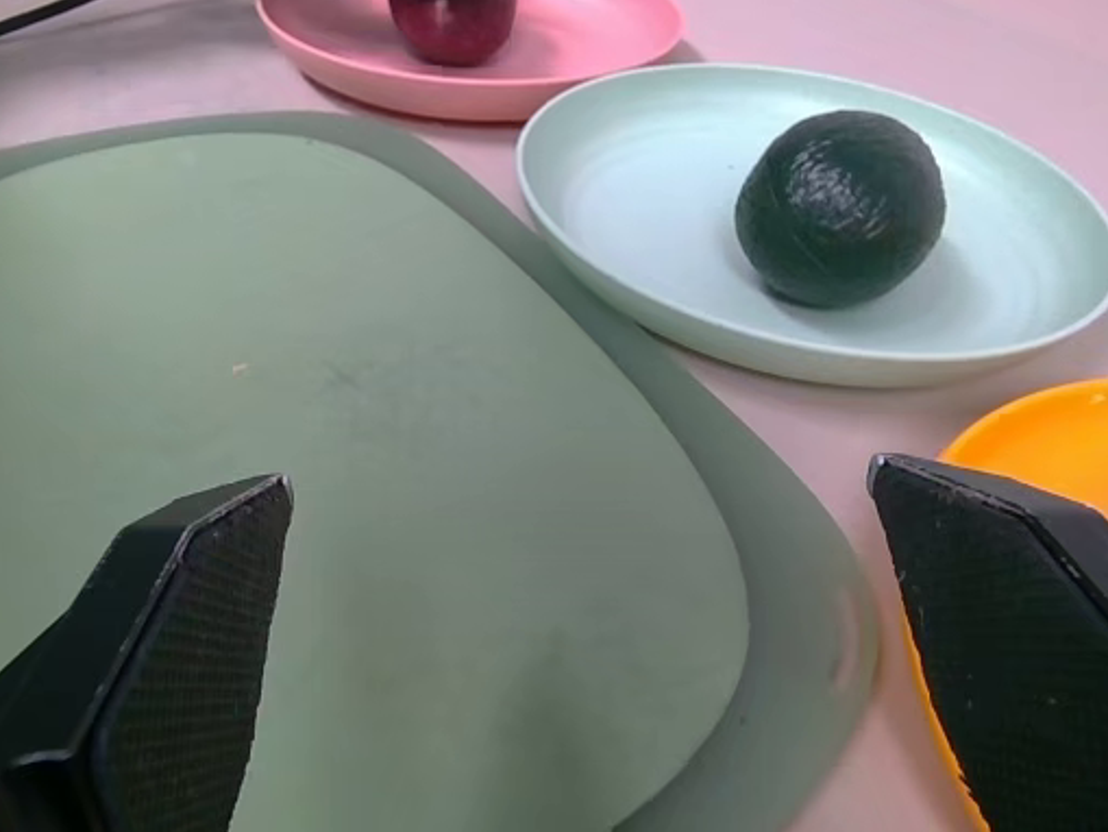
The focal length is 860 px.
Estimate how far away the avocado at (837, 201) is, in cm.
24.4
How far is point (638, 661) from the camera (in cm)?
17.2
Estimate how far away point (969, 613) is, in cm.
8.2
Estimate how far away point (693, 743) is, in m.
0.16
